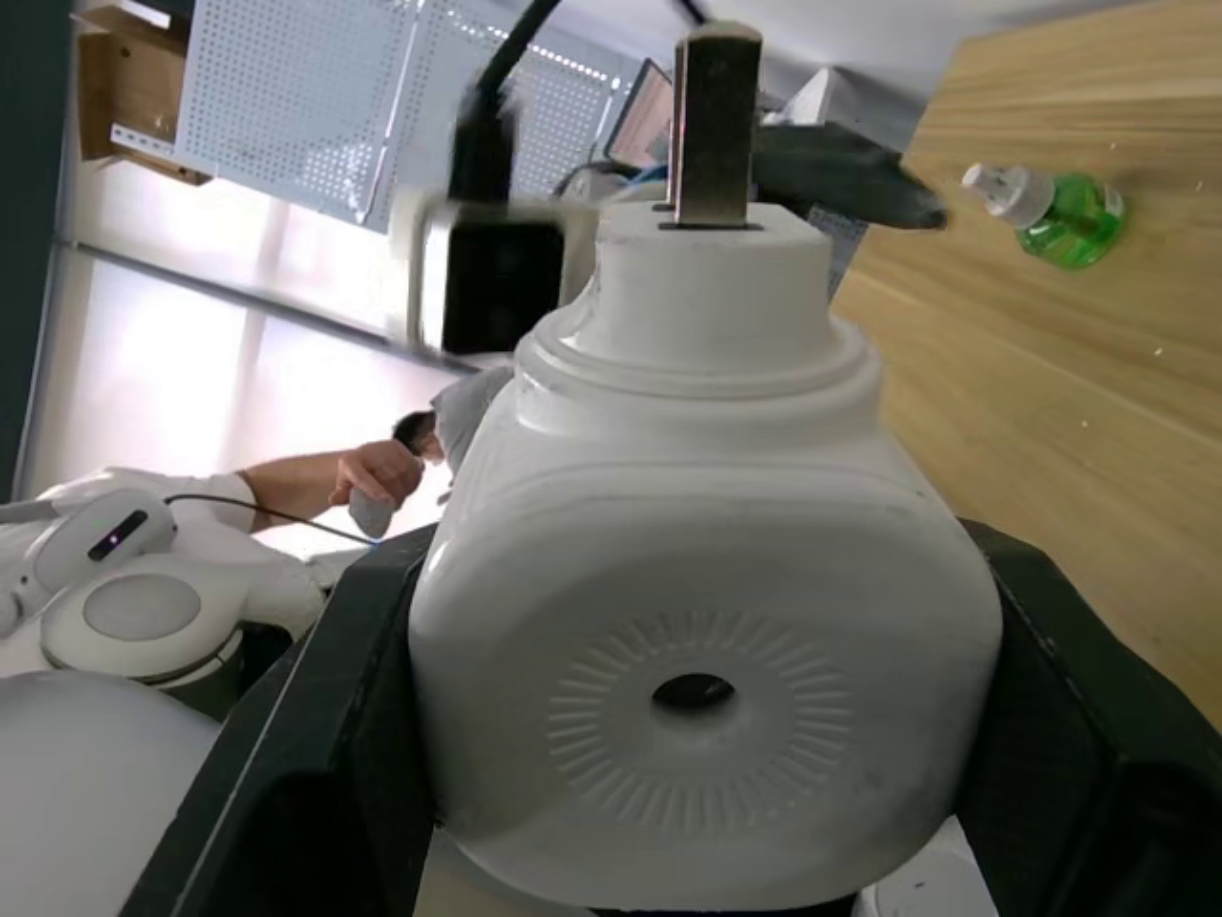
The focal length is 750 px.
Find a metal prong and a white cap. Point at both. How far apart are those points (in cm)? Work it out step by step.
Metal prong: at (722, 52), depth ≈ 6.8 cm
White cap: at (1016, 191), depth ≈ 39.3 cm
Offset in the image plane ≈ 23.1 cm
Depth offset = 39.3 − 6.8 = 32.5 cm
Total distance = √(offset in the image plane² + depth offset²) = √(23.1² + 32.5²) = 39.9 cm
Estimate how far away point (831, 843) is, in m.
0.079
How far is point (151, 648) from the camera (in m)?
0.311
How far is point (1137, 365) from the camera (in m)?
0.371
